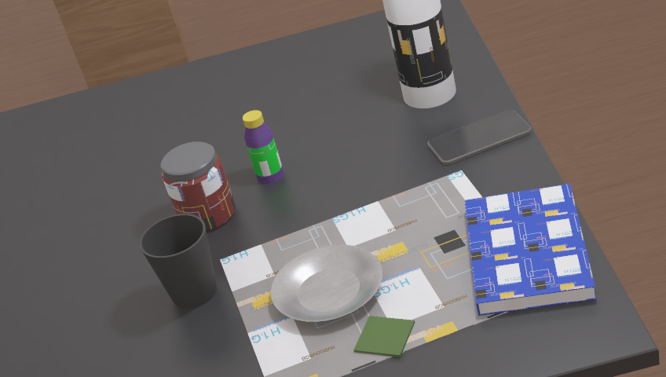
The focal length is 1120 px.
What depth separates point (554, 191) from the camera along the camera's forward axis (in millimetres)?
1536

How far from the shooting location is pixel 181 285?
1508 millimetres

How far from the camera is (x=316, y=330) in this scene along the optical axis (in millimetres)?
1448

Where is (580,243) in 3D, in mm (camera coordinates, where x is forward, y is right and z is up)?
(1440, 319, -70)

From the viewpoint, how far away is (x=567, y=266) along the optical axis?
1.41 metres

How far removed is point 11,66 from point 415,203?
3.06 metres

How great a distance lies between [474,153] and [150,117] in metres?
0.62

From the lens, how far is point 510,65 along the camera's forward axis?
3.53m

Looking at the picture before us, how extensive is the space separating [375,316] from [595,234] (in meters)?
1.49

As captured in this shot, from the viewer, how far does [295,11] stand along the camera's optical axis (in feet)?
13.67

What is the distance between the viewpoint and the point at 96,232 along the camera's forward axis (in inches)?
68.48

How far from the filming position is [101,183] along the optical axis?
1.85 meters

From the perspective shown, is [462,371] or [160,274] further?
[160,274]

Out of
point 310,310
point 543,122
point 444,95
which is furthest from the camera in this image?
point 543,122

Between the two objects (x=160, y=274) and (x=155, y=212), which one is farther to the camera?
(x=155, y=212)

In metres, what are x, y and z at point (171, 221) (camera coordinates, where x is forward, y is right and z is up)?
(1.544, -0.223, -0.046)

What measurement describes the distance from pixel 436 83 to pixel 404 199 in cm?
25.3
